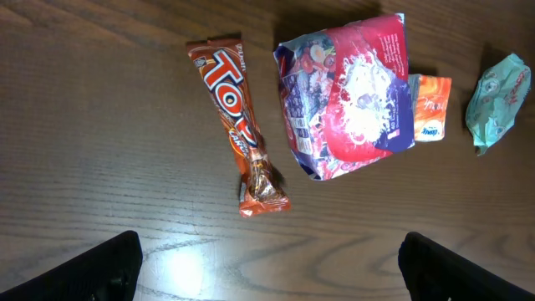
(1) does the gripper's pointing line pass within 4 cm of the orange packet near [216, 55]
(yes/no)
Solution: No.
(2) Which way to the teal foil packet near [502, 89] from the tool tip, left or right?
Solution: Right.
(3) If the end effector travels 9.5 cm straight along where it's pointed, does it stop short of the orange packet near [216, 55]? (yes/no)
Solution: Yes.
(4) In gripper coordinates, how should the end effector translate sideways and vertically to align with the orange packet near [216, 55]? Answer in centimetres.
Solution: Left by 4.6 cm; up by 4.3 cm.
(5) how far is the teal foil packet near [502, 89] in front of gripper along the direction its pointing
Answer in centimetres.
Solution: 26.3 cm.
